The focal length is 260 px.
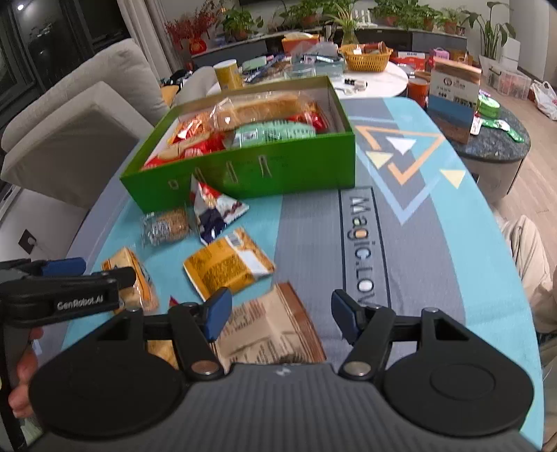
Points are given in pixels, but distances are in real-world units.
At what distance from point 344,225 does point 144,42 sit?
2.400 meters

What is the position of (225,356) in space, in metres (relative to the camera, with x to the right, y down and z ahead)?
(-0.040, 0.090, 0.167)

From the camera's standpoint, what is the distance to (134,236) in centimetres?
29.8

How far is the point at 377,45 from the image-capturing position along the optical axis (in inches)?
27.57

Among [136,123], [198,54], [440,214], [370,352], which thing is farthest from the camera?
[198,54]

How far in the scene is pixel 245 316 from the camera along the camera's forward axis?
7.20 inches

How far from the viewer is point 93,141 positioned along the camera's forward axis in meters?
0.468

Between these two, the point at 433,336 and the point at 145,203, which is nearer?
the point at 433,336

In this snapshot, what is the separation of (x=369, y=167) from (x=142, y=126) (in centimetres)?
55.9

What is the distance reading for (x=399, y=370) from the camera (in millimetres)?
52

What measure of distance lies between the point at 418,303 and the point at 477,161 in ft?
2.084

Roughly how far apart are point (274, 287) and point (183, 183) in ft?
0.538

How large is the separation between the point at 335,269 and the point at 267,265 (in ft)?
0.196

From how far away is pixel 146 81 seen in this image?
505mm

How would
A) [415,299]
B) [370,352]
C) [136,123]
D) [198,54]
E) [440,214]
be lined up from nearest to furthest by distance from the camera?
[370,352]
[415,299]
[440,214]
[136,123]
[198,54]

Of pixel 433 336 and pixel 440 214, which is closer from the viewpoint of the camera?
pixel 433 336

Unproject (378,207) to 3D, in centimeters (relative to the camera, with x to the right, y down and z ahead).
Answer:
(10.0, -2.4, 25.3)

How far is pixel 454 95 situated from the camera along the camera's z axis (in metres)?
0.499

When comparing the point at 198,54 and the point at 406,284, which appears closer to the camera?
the point at 406,284

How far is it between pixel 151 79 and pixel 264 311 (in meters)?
0.647

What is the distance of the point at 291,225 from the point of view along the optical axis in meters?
0.260

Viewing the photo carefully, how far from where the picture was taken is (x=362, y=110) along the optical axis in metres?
0.394

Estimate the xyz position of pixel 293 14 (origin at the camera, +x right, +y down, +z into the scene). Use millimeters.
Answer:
(110, -1901, 1670)
